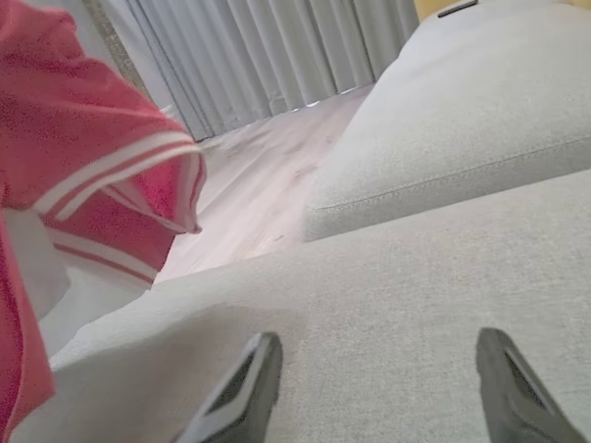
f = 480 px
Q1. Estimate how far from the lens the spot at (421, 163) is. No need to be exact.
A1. 59 centimetres.

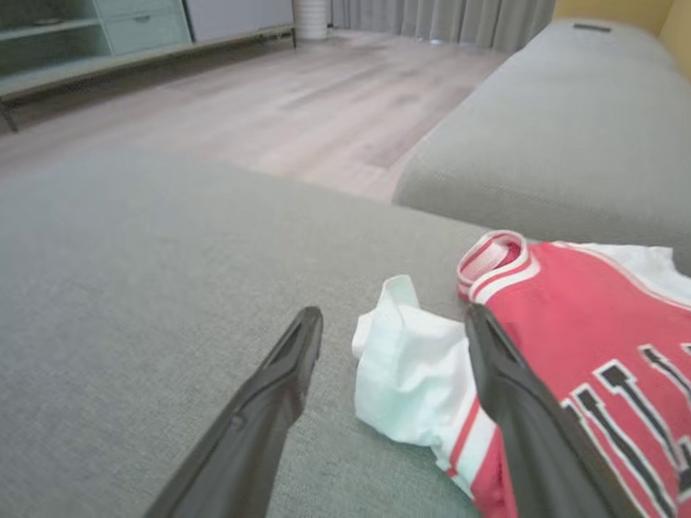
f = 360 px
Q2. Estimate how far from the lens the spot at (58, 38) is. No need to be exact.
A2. 179 centimetres.

